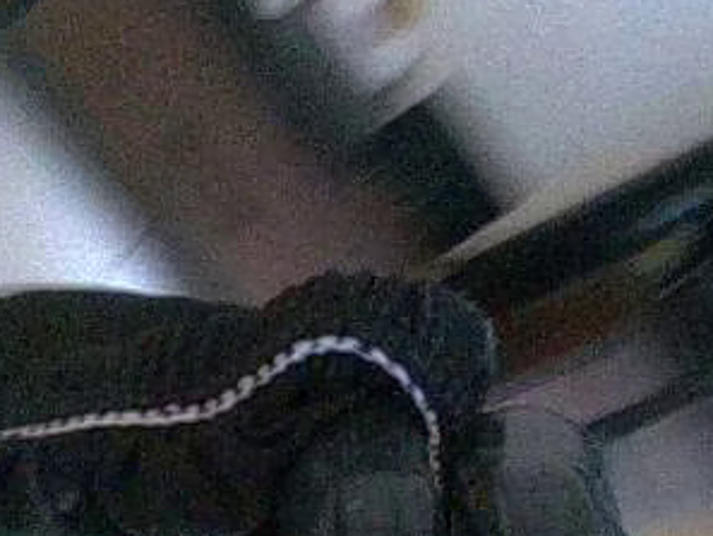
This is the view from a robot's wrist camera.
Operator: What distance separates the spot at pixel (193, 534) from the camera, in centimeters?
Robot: 10.2 centimeters
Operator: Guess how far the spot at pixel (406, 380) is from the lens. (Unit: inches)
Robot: 3.7 inches
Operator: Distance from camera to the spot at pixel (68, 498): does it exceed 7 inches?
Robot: no
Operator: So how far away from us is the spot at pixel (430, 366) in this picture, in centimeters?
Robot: 9.6 centimeters
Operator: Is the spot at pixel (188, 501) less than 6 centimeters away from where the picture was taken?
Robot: no
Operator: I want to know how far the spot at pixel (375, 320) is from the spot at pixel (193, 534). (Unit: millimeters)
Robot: 30 millimeters
